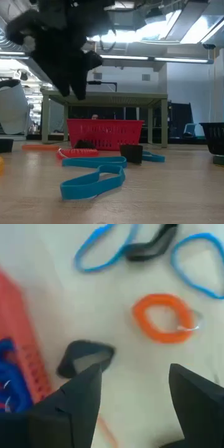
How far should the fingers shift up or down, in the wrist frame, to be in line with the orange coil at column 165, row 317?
Move 0.8 cm up.
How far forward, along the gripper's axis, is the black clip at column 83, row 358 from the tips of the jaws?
That'd be 6.5 cm.
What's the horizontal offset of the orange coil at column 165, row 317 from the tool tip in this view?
3.6 cm to the right.
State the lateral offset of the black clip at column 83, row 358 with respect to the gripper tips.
Estimate: 3.9 cm to the left.
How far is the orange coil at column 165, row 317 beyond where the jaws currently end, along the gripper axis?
Something like 9.1 cm.
